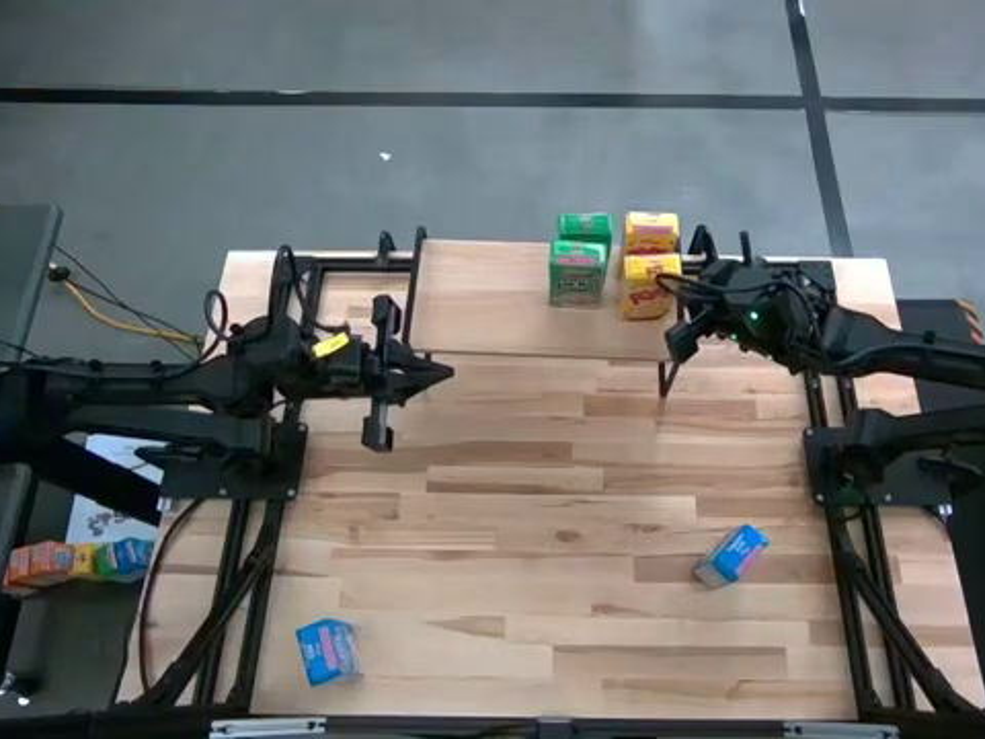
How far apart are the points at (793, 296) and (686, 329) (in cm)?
15.5
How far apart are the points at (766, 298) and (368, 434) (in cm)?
46.9
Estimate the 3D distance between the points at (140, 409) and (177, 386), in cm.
13.0
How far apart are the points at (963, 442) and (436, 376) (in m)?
0.649
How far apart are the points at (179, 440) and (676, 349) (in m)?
0.667
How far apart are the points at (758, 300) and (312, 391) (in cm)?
52.1
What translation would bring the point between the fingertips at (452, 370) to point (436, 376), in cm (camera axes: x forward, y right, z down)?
-0.8, -1.8, 0.7
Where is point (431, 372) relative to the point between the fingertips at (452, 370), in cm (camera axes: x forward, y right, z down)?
-0.7, -2.3, 0.2
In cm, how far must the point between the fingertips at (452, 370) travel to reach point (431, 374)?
2.4
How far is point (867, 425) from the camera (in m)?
0.898
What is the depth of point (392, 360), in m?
0.750
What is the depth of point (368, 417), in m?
0.730
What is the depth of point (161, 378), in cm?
74.4
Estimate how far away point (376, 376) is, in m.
0.756
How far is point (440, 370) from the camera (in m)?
0.758
